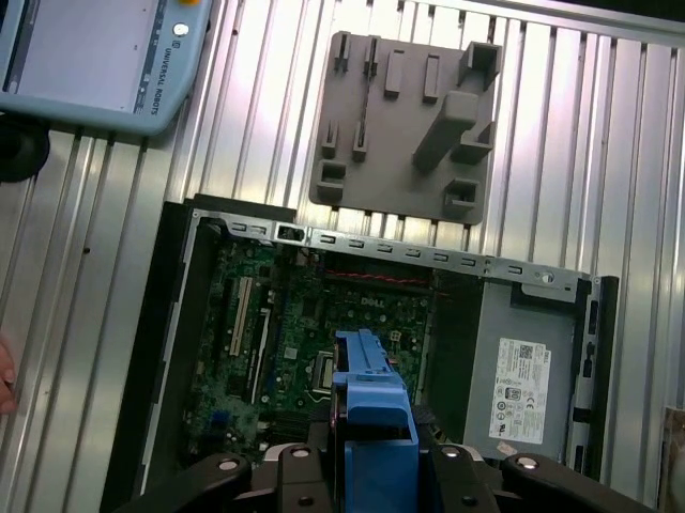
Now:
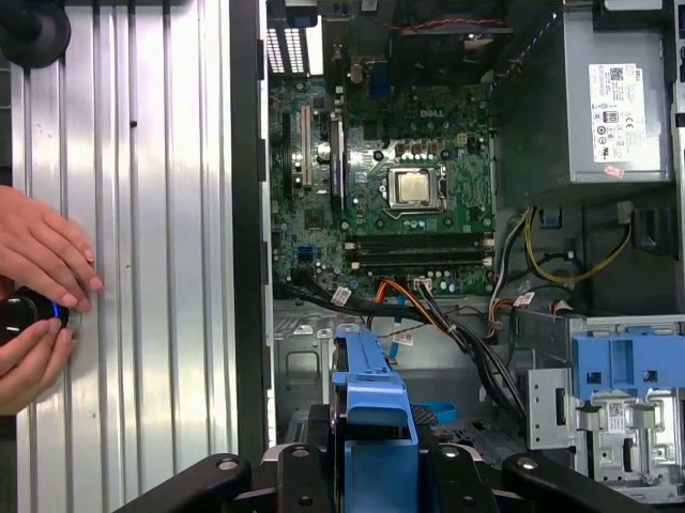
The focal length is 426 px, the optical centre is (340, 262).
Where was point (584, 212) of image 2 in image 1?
hidden
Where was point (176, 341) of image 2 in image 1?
[76, 478]
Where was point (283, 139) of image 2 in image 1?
[222, 301]
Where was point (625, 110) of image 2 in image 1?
[528, 389]
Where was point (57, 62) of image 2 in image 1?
[28, 181]
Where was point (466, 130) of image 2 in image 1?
[402, 326]
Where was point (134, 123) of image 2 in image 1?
[87, 250]
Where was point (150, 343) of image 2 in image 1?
[49, 476]
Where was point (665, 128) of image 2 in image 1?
[563, 416]
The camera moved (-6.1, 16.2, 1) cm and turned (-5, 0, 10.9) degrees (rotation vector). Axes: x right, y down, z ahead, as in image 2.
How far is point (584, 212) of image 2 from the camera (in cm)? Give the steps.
Match in image 1: hidden, so can't triangulate
Depth ≈ 47.6 cm
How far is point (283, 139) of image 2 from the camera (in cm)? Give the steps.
Match in image 1: (222, 301)
Lens distortion: small
With the camera's turn undone = (222, 301) rotated by (5, 0, -10.9) degrees = (229, 285)
Disparity in y = 285 − 139 = 146 px
Pixels from centre = 285 − 262 = 23 px
Depth = (focal length × move down − pixels from centre × move ahead) ÷ disparity = (426 × 16.2 − 23 × 1) ÷ 146 = (6901.2 − 23) ÷ 146 = 6878.2 ÷ 146 = 47.1 cm
